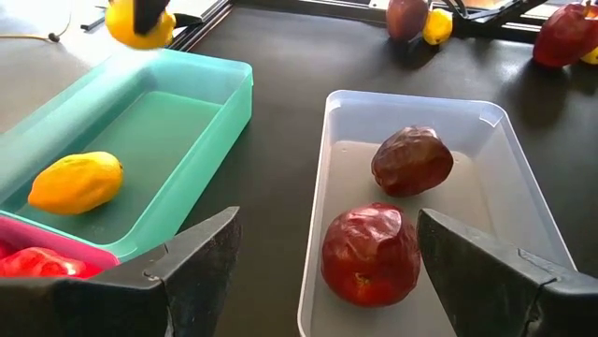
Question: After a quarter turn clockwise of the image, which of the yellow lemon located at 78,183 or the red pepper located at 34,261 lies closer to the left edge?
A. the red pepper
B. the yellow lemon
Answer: A

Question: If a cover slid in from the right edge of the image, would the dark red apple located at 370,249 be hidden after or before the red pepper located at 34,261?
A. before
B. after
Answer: A

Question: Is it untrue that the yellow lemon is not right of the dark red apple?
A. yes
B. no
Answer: B

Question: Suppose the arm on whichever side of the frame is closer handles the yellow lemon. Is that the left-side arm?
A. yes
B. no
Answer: A

